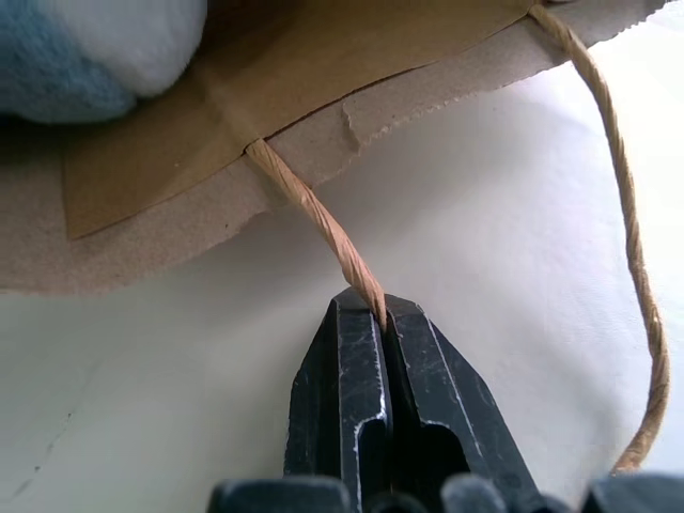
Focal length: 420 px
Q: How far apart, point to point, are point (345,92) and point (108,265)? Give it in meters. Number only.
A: 0.065
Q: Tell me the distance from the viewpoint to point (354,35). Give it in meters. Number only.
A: 0.112
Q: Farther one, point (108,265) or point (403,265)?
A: point (403,265)
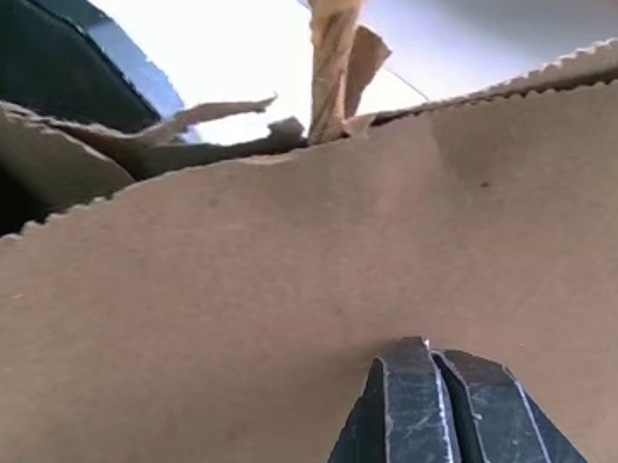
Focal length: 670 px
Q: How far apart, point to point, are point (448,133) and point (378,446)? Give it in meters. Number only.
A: 0.041
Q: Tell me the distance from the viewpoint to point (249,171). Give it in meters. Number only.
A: 0.084
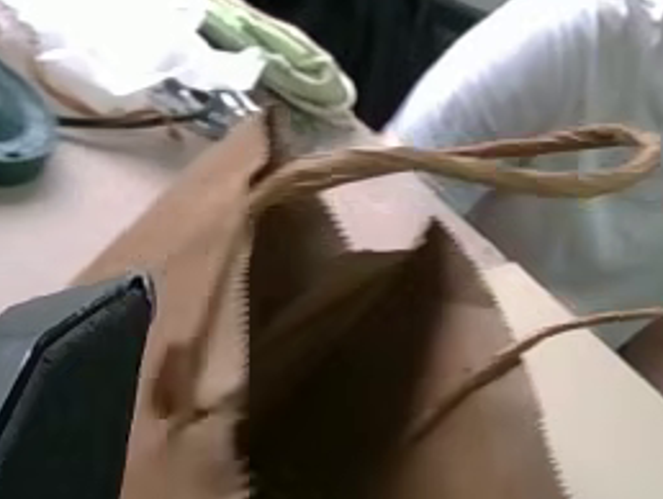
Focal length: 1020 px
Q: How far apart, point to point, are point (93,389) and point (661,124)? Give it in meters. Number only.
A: 0.938
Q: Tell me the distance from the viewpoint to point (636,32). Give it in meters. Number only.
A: 0.938
